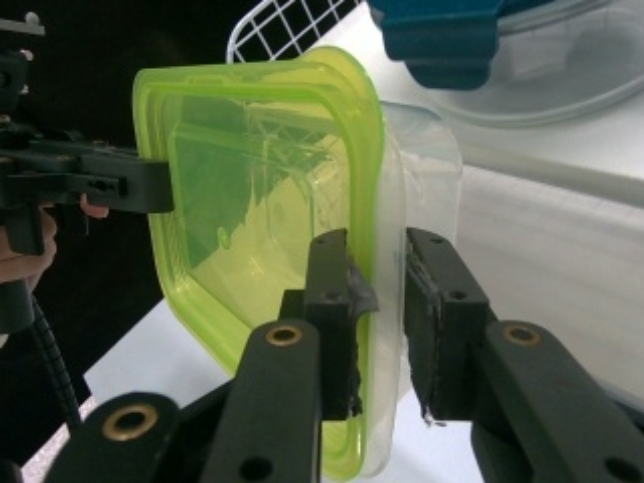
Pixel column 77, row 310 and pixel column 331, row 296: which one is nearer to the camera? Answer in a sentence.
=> Between pixel column 77, row 310 and pixel column 331, row 296, the one that comes first in depth is pixel column 331, row 296.
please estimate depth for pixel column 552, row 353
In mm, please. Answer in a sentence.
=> Looking through the camera, pixel column 552, row 353 is about 62 millimetres away.
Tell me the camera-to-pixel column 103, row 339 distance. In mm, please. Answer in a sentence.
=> The depth of pixel column 103, row 339 is 1352 millimetres.
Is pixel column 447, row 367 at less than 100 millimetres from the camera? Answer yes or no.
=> Yes.
